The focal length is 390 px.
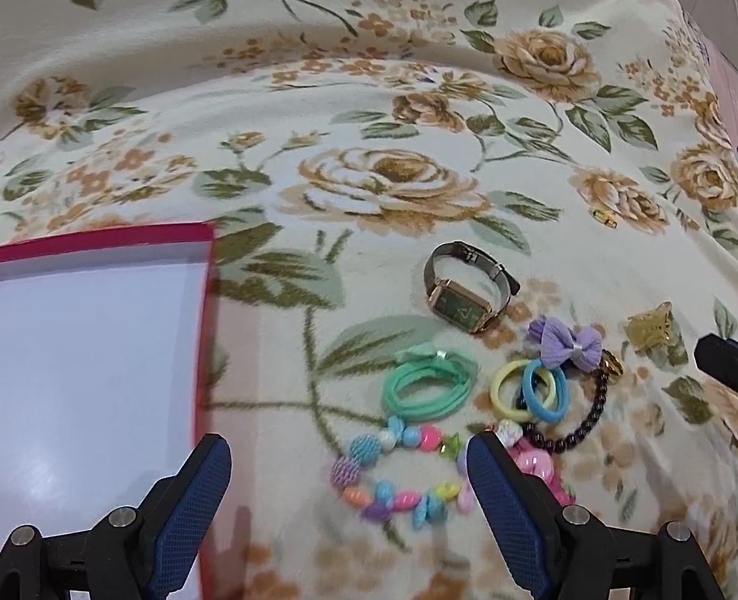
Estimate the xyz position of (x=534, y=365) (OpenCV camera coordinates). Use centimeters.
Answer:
(9.0, 3.4, 19.4)

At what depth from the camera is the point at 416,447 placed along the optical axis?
17.4cm

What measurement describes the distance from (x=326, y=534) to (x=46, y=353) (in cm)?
19.0

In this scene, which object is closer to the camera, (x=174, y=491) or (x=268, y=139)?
(x=174, y=491)

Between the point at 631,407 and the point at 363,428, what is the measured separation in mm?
171

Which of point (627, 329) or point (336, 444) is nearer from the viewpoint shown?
point (336, 444)

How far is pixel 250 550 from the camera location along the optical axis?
13.3 cm

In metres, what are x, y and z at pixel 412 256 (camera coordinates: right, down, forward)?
(0.029, -0.029, 0.254)

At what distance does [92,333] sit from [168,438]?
8.6 cm

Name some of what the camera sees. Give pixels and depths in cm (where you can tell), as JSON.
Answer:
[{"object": "red-rimmed white box", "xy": [55, 384], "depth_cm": 16.0}, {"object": "colourful bead bracelet", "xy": [394, 472]}, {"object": "black bead bracelet", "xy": [580, 432]}, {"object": "purple bow", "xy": [564, 343], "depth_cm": 20.1}, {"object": "pink clip", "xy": [539, 466]}, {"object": "watch", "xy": [463, 296], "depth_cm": 21.7}]

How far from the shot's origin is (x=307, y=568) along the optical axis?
130 millimetres

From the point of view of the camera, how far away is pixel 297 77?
40.0 cm

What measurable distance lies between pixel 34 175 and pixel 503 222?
1.522 ft

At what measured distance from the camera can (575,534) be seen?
6.2 centimetres

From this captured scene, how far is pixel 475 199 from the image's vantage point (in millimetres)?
304

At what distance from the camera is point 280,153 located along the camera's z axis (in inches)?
12.23

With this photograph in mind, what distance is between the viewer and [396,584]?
0.128 metres

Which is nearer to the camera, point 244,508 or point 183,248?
point 244,508
